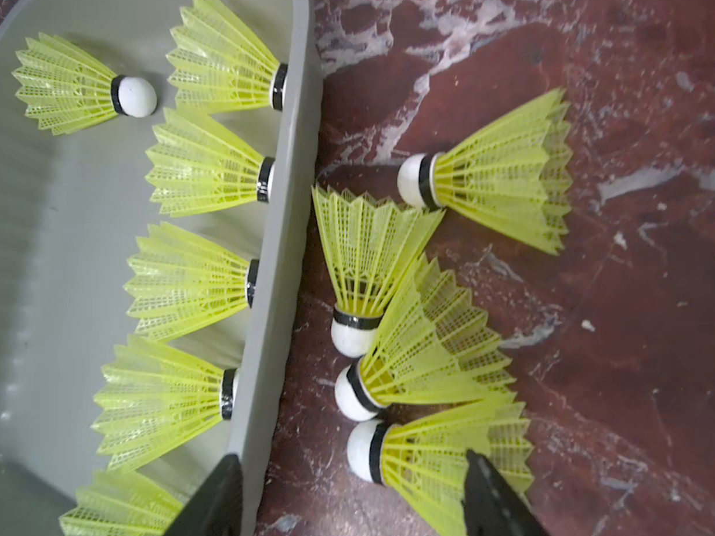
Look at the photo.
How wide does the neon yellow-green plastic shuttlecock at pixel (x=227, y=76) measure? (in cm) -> approximately 5.6 centimeters
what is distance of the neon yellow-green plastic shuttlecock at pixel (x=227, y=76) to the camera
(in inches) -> approximately 8.9 inches
